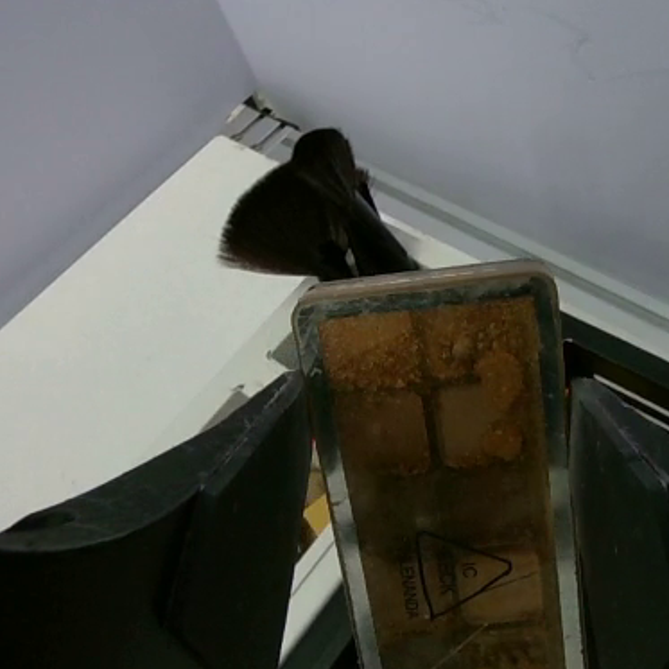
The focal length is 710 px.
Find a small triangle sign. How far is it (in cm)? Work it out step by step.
Position in the image: (458, 571)
Endpoints: (421, 576), (493, 555)
Apparent span = sqrt((493 - 421)**2 + (576 - 555)**2) = 75 px
Actual span ~ 1.6 cm
Distance from the camera = focal length * actual span / apparent span = 710 * 1.6 / 75 = 15.1 cm
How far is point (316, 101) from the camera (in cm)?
60.4
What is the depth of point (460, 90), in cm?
46.9
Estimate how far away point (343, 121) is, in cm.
59.9
